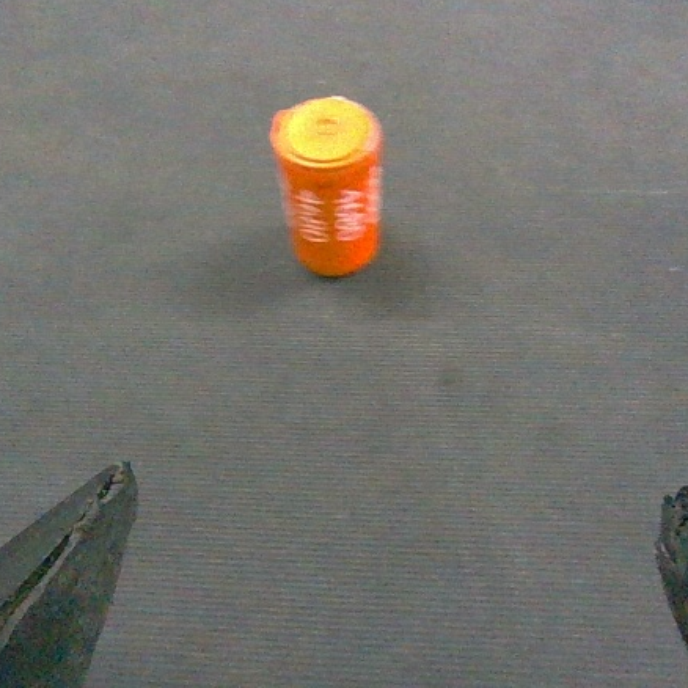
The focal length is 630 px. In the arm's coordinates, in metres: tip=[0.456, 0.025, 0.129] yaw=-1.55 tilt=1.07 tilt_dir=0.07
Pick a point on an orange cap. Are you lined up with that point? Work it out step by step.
Orange cap: pixel (327, 186)
Where the gripper would land if lowered vertically: (390, 607)
Error right in the picture ≈ -0.021 m
Error up in the picture ≈ 0.147 m
Picture right, in the arm's axes = (cos(yaw), sin(yaw)) = (cos(-1.55), sin(-1.55)) = (0.021, -1.000)
Picture up, in the arm's axes = (-sin(yaw), cos(yaw)) = (1.000, 0.021)
Move = error right × picture right + error up × picture up = -0.021 × (0.021, -1.000) + 0.147 × (1.000, 0.021) = (0.147, 0.024) m
Target = tip + move = (0.456, 0.025) + (0.147, 0.024) = (0.603, 0.049) m
Length of the move = √(0.147² + 0.024²) = 0.149 m
Lined up (within 0.02 m)? 0.149 ≥ 0.02, so no
